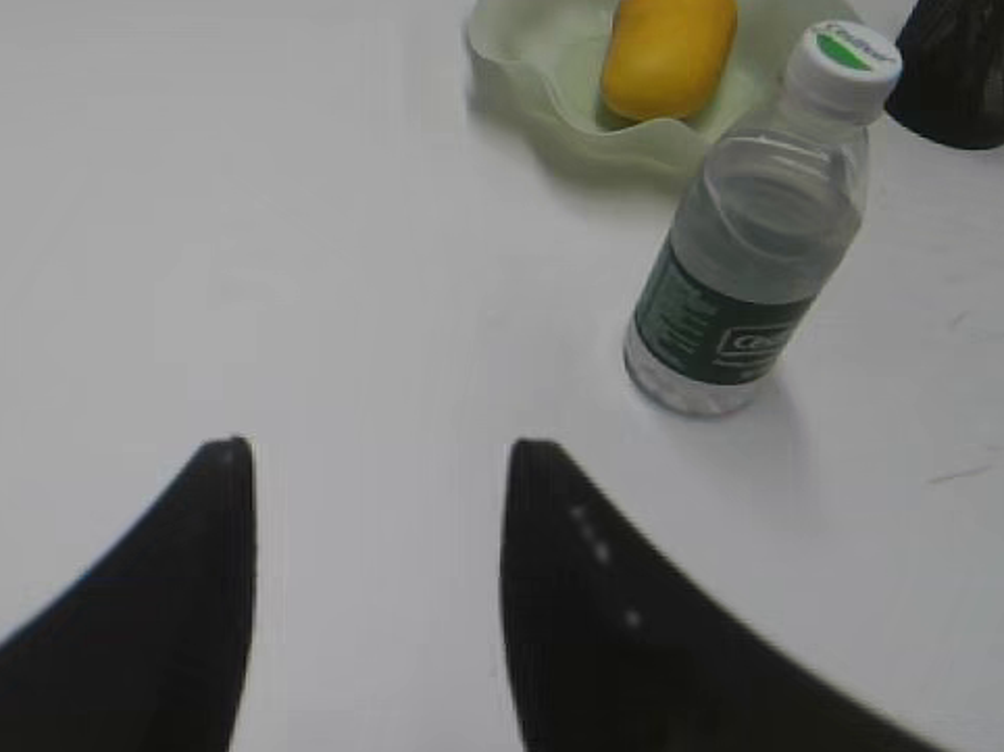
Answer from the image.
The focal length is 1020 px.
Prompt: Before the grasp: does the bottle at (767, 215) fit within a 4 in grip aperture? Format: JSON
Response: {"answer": true}

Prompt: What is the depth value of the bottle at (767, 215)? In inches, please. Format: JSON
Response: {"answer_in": 13.7}

